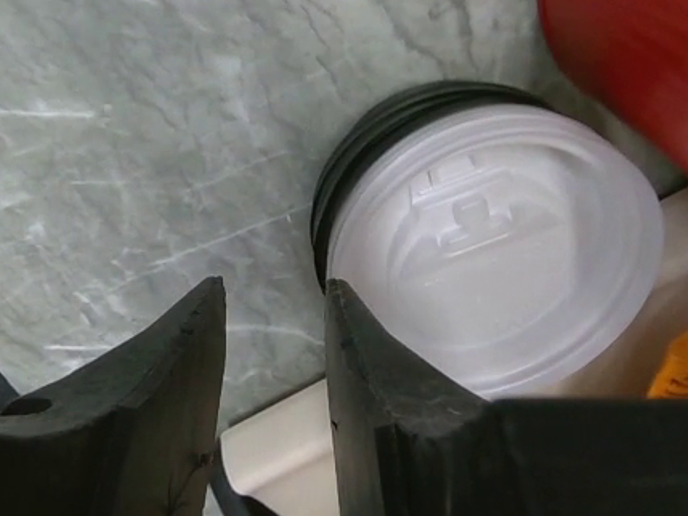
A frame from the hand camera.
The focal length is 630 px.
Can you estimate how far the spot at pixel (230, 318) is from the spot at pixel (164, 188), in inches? 2.5 inches
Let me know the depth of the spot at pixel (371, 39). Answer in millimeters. 186 millimeters
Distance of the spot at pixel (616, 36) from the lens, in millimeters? 153 millimeters
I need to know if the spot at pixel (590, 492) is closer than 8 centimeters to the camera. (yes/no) yes
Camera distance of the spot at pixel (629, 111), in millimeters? 165 millimeters
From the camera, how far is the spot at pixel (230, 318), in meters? 0.244 meters
